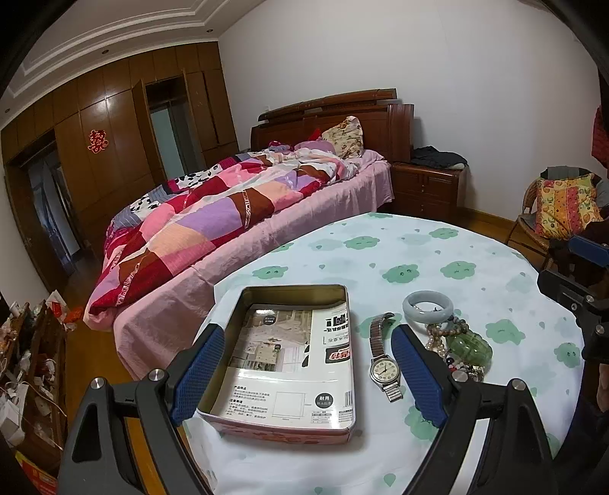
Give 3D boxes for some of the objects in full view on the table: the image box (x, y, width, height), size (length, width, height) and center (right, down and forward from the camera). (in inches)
1. green jade pendant: [446, 331, 47, 36], [2.4, 1.3, 1.2], [7.5, 4.6, 7.9] in
2. pale jade bangle: [403, 291, 51, 33], [2.8, 2.6, 0.9], [6.6, 3.1, 11.1] in

